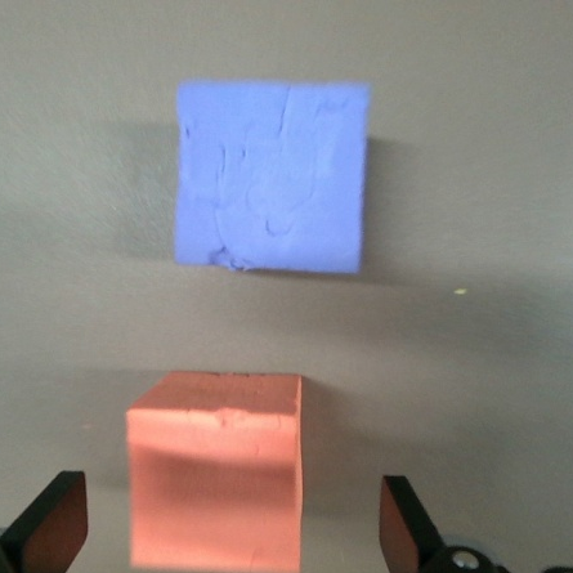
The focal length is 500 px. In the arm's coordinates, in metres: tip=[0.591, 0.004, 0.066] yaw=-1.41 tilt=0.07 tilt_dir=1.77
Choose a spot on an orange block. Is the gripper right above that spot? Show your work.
Orange block: pixel (216, 471)
Where the gripper would land: (238, 489)
Error right in the picture ≈ -0.007 m
Error up in the picture ≈ 0.006 m
Picture right, in the arm's axes = (cos(yaw), sin(yaw)) = (cos(-1.41), sin(-1.41)) = (0.160, -0.987)
Picture up, in the arm's axes = (-sin(yaw), cos(yaw)) = (0.987, 0.160)
Move = error right × picture right + error up × picture up = -0.007 × (0.160, -0.987) + 0.006 × (0.987, 0.160) = (0.005, 0.008) m
Target = tip + move = (0.591, 0.004) + (0.005, 0.008) = (0.596, 0.012) m
Distance to move = √(0.005² + 0.008²) = 0.009 m
Lined up (within 0.02 m)? 0.009 < 0.02, so yes
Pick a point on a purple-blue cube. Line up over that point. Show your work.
Purple-blue cube: pixel (272, 174)
Where the gripper would land: (238, 489)
Error right in the picture ≈ 0.014 m
Error up in the picture ≈ 0.107 m
Picture right, in the arm's axes = (cos(yaw), sin(yaw)) = (cos(-1.41), sin(-1.41)) = (0.160, -0.987)
Picture up, in the arm's axes = (-sin(yaw), cos(yaw)) = (0.987, 0.160)
Move = error right × picture right + error up × picture up = 0.014 × (0.160, -0.987) + 0.107 × (0.987, 0.160) = (0.108, 0.003) m
Target = tip + move = (0.591, 0.004) + (0.108, 0.003) = (0.699, 0.007) m
Distance to move = √(0.108² + 0.003²) = 0.108 m
Lined up before the move (within 0.02 m)? 0.108 ≥ 0.02, so no
